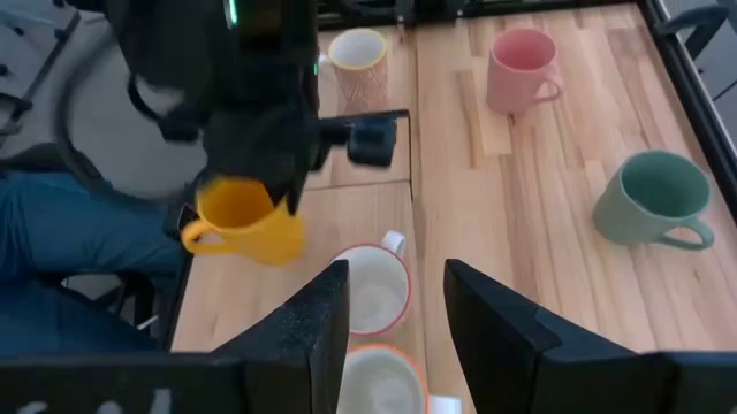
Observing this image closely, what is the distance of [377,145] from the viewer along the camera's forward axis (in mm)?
271

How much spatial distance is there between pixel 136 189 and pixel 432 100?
141.6 cm

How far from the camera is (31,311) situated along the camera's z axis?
0.72 m

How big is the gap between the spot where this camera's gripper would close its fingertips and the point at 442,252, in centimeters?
40.3

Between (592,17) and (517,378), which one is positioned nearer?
(517,378)

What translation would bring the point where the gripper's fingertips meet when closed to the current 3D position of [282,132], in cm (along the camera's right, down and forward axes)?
(-5.9, -6.4, 11.3)

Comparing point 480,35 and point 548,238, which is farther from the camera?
point 480,35

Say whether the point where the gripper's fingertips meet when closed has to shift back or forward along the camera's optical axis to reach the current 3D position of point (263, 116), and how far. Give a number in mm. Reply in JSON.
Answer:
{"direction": "forward", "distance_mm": 114}

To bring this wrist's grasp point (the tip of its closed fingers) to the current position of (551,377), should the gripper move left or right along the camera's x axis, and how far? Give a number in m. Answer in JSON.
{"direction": "right", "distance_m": 0.018}

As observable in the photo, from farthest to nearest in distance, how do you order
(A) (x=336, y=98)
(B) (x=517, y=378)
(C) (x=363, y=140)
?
(A) (x=336, y=98) > (C) (x=363, y=140) > (B) (x=517, y=378)

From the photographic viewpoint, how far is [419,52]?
2.210ft

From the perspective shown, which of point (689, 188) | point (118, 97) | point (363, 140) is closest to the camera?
point (363, 140)

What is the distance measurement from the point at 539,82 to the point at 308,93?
39.8 cm

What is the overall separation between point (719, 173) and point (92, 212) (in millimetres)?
1065

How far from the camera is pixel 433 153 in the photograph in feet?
1.88

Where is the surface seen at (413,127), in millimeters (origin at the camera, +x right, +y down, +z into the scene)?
(81, -131, 599)

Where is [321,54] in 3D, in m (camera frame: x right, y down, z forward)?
(-0.079, -0.292, 0.703)

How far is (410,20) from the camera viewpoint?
700 mm

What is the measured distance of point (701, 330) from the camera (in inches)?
16.45

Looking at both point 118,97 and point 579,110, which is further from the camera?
point 118,97

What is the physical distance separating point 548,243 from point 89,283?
1.57 metres

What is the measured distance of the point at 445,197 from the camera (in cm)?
53.5

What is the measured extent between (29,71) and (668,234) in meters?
2.67

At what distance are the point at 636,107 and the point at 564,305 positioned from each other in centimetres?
33.9

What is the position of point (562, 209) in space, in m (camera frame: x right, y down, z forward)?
(0.270, 0.002, 0.503)

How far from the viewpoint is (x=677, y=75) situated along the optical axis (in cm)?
56.4

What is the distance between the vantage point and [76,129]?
1.76m
